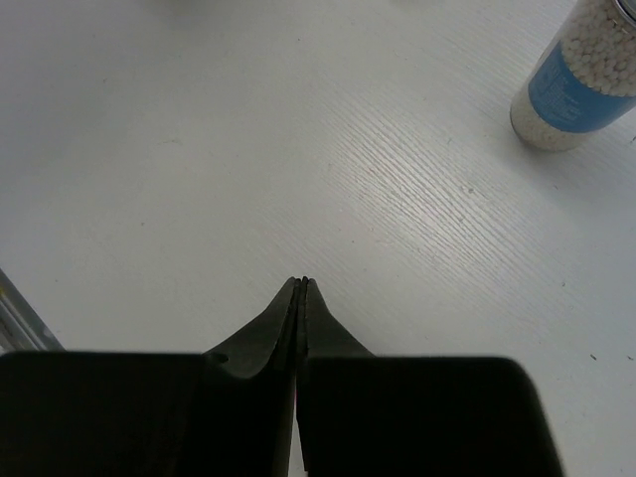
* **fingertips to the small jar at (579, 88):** 178 mm
